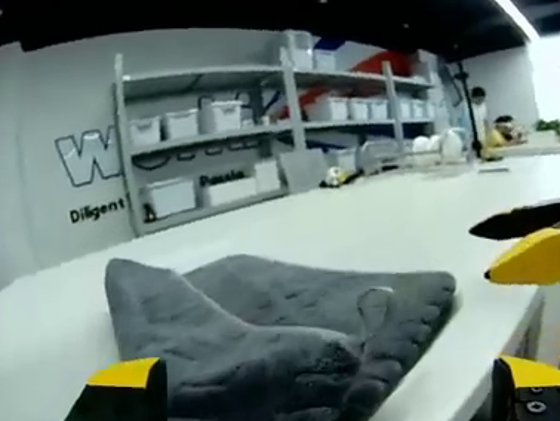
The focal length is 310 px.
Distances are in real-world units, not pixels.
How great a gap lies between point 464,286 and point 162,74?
2.542 m

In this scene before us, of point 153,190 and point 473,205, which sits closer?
point 473,205

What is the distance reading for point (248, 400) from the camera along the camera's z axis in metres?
0.119

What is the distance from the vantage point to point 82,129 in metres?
2.368

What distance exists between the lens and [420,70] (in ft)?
14.194

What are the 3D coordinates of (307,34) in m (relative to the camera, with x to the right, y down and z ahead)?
(0.222, -1.813, 2.875)

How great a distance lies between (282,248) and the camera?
52.6 cm

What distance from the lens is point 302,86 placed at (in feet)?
11.149

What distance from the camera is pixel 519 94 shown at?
13.659ft

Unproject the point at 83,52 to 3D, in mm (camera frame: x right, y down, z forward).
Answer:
(-1952, -1508, 2308)

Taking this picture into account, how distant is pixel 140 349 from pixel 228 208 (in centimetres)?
246.7

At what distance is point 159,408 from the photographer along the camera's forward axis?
0.085 meters

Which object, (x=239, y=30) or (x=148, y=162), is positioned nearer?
(x=148, y=162)

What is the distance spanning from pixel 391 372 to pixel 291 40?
319.0 centimetres

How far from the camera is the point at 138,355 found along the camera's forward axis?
0.177m

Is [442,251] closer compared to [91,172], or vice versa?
[442,251]

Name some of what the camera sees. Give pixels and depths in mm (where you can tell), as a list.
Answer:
- white table (440, 220)
- grey folded towel (277, 353): 135 mm

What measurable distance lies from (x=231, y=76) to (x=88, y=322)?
2.723 meters
